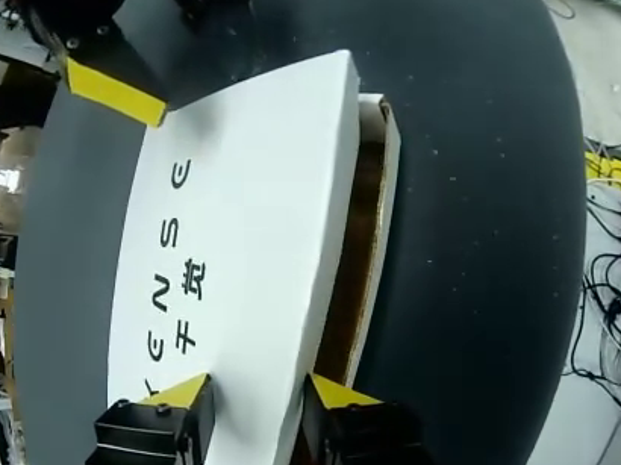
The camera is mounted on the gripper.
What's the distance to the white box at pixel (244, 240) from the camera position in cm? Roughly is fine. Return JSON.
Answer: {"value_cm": 11}
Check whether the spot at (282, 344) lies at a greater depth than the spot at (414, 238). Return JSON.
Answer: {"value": false}
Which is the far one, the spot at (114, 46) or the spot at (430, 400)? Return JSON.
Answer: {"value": "spot at (430, 400)"}
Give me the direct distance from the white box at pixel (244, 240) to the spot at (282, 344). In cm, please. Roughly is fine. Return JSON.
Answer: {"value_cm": 4}
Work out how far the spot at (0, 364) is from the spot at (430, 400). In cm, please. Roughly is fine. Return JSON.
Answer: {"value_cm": 343}
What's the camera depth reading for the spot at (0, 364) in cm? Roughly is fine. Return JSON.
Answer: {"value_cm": 168}
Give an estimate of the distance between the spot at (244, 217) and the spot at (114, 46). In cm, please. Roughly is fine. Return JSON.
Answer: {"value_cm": 8}
